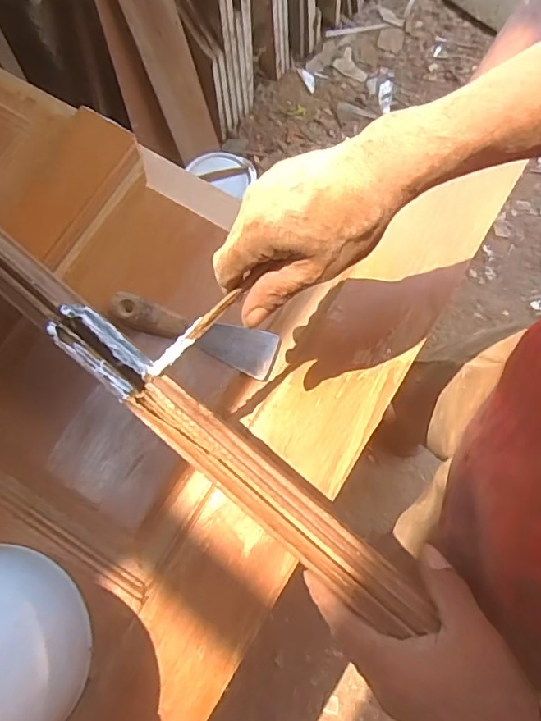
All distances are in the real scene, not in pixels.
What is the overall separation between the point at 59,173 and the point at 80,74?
0.689m

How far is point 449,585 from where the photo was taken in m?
0.354

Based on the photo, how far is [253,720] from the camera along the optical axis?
1187mm

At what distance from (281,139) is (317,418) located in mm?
1150

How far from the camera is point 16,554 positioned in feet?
1.547

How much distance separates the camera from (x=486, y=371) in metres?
0.582

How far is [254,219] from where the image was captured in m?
0.330

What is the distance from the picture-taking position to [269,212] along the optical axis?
32.8 cm

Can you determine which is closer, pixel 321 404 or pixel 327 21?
pixel 321 404

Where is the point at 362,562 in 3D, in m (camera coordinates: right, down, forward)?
(0.061, 0.134, 0.359)

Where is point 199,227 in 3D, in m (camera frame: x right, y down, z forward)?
(-0.074, -0.138, 0.562)

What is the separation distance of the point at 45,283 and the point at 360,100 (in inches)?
54.90

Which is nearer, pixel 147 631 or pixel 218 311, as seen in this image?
pixel 218 311

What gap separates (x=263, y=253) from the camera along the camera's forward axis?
343 mm

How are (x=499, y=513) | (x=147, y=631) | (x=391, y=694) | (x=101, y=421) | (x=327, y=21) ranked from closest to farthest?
(x=391, y=694) → (x=499, y=513) → (x=147, y=631) → (x=101, y=421) → (x=327, y=21)

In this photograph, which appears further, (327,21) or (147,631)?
(327,21)

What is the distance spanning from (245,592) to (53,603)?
160 millimetres

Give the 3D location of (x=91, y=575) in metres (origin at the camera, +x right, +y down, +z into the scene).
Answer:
(-0.161, 0.193, 0.485)

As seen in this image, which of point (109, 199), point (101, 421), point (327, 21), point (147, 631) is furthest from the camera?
point (327, 21)

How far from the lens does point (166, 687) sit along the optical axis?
0.461 meters

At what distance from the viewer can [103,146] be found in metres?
0.578

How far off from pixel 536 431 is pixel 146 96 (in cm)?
115.1

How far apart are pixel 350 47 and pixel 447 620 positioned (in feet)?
5.510
